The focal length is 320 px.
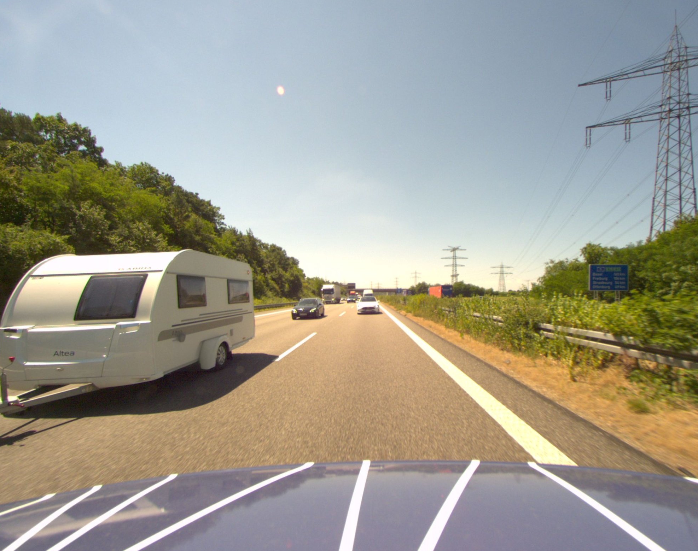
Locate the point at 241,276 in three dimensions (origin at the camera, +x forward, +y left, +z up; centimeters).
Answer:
(850, 275, -5)

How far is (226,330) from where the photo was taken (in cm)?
741

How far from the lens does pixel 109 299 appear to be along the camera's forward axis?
18.1 feet

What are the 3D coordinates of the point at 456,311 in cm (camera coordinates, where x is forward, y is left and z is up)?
(1431, -489, -167)

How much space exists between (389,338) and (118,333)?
8561 millimetres

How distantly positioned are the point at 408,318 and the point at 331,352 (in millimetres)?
12472

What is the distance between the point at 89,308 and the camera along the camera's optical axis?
17.6ft

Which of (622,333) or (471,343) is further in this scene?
(471,343)

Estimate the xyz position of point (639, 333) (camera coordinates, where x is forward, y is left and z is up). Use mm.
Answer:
(4594, -4417, -881)

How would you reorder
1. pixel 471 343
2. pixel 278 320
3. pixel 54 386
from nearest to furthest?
pixel 54 386 < pixel 471 343 < pixel 278 320

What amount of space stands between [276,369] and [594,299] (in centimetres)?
4264

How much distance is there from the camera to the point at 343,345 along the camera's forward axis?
10.5 meters

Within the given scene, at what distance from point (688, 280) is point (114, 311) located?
39073 millimetres

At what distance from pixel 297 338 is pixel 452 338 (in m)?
5.98

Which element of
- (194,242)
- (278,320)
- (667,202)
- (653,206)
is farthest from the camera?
(653,206)

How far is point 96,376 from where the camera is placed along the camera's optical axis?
15.7 ft

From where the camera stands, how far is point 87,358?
4877mm

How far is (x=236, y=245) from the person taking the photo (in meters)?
58.9

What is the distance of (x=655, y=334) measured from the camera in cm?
408

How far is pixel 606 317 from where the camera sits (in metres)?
5.52

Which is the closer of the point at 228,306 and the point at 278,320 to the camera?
the point at 228,306

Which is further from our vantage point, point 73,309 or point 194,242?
point 194,242

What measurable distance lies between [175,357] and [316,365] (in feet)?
10.4
